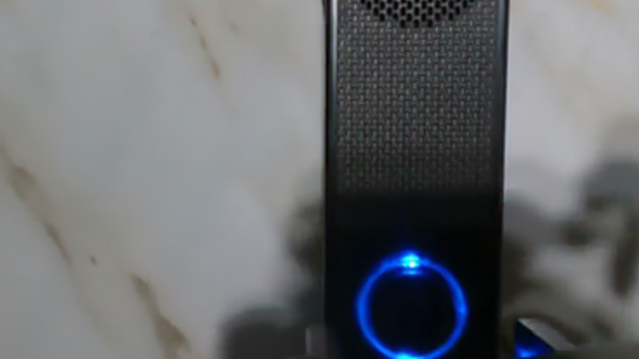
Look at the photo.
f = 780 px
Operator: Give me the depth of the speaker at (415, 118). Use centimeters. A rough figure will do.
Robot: 26 cm.
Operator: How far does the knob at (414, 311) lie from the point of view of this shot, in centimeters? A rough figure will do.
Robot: 27 cm.
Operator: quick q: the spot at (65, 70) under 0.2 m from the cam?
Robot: No.
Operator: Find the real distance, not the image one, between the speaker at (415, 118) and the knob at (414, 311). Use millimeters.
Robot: 65 mm.
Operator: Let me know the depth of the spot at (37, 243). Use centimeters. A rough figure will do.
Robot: 33 cm.
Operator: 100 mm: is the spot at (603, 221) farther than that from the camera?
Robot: Yes.
